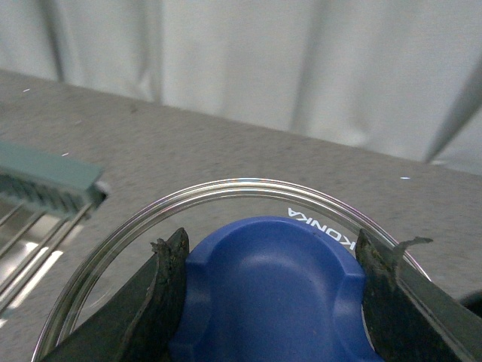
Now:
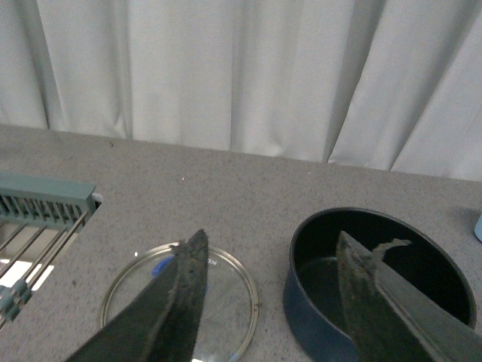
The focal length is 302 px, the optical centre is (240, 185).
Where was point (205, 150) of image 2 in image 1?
[256, 128]
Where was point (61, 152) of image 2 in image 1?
[69, 115]
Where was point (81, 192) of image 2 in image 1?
[82, 179]
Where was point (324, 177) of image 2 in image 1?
[426, 187]
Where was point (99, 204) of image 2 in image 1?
[105, 196]
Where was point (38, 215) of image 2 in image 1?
[35, 196]
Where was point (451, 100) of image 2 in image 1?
out of view
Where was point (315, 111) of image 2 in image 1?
[436, 86]
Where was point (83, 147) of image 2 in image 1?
[97, 110]
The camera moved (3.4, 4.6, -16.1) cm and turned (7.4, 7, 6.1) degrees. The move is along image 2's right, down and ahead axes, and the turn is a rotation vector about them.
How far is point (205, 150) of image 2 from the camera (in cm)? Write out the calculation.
Same point in image 1: (256, 128)
Lens distortion: small
With the camera's turn undone = (256, 128) rotated by (-7.4, -7, -6.1) degrees = (215, 168)
Shift in y = 168 - 150 = 18 px
Pixels from centre = 168 - 185 = -17 px
Depth = (focal length * move down - pixels from centre * move ahead) / shift = (302 * 4.6 - (-17) * (-16.1)) / 18 = (1389.2 - 273.7) / 18 = 1115.5 / 18 = 62.0 cm
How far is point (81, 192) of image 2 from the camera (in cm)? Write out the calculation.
Same point in image 1: (82, 179)
Lens distortion: small
With the camera's turn undone = (82, 179) rotated by (-7.4, -7, -6.1) degrees = (32, 240)
Shift in x = 32 - 81 = -49 px
Pixels from centre = 32 - 240 = -208 px
Depth = (focal length * move right - pixels from centre * move ahead) / shift = (302 * 3.4 - (-208) * (-16.1)) / (-49) = (1026.8 - 3348.8) / (-49) = -2322 / (-49) = 47.4 cm
